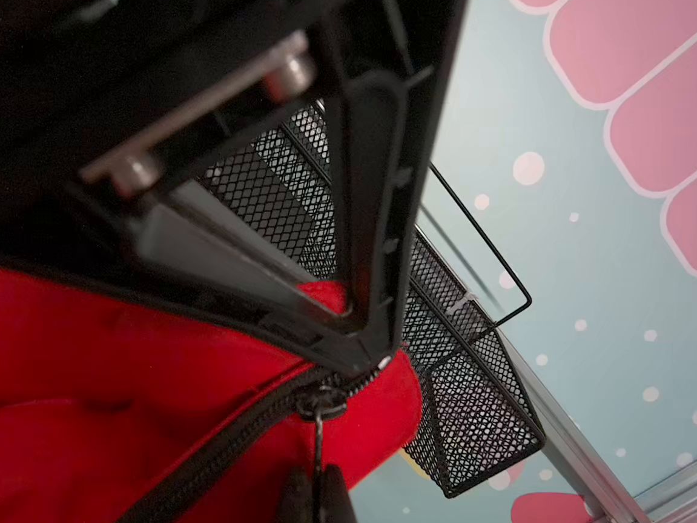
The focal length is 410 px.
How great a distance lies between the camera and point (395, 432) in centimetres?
10.9

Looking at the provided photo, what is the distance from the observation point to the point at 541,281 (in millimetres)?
457

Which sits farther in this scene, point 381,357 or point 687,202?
point 687,202

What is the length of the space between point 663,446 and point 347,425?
1.857 ft

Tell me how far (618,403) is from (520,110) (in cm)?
33.1

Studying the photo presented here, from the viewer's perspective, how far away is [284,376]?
102 mm

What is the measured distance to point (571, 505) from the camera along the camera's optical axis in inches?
20.56

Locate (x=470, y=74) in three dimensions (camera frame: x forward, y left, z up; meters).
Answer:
(0.404, -0.115, 0.167)

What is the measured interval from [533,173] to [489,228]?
0.07 meters

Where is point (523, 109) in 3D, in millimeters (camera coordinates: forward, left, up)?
(414, -168, 138)

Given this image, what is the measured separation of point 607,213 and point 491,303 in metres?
0.14

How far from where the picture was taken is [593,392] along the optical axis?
488 mm

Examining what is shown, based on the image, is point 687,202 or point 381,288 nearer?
point 381,288

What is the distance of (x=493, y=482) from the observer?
51.7 centimetres

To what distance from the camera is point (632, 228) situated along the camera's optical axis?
17.55 inches

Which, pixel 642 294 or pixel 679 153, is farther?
pixel 642 294

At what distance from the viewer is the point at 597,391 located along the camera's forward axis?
48.8 cm

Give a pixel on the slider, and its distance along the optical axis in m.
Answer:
(319, 403), 0.101 m
